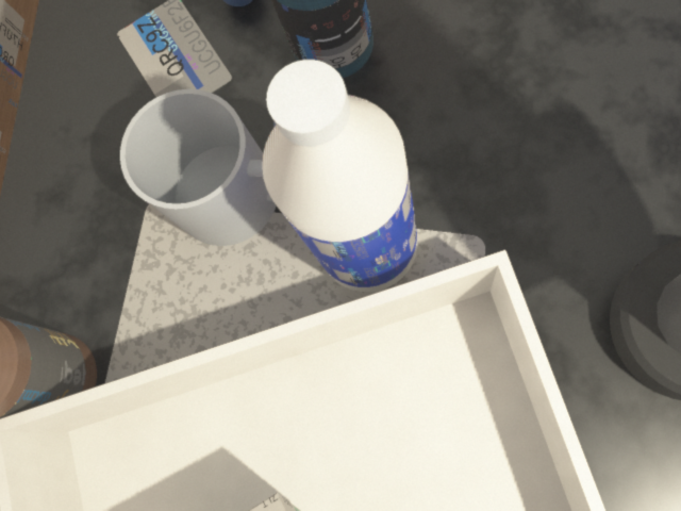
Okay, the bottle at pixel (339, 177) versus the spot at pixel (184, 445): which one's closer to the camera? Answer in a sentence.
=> Looking at the bottle at pixel (339, 177) and the spot at pixel (184, 445), what sits nearer the lens is the bottle at pixel (339, 177).
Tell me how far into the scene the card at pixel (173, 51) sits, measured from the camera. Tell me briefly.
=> The card at pixel (173, 51) sits 20.5 inches from the camera.
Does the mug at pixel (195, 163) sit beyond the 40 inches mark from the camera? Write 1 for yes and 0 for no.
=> 0
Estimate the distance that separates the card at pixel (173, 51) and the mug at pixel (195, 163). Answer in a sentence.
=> A string stretched from the card at pixel (173, 51) to the mug at pixel (195, 163) would measure 3.7 inches.
